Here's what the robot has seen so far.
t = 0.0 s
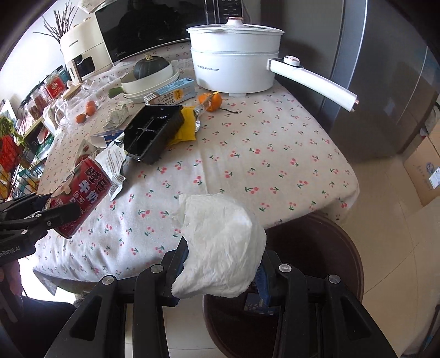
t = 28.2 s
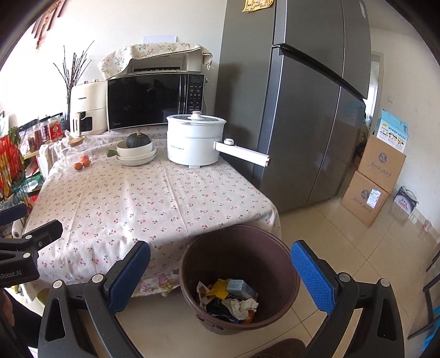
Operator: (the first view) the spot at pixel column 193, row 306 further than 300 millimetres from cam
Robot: Yep.
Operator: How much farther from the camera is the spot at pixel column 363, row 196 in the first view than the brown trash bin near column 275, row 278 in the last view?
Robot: 131 millimetres.
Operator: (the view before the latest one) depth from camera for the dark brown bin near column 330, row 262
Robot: Approx. 253 millimetres.
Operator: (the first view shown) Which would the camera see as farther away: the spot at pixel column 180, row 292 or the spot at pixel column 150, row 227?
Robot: The spot at pixel column 150, row 227.
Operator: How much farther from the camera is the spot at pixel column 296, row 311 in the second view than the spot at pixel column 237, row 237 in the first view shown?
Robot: 386 millimetres.
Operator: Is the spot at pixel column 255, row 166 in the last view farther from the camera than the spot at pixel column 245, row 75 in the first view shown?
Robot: Yep.
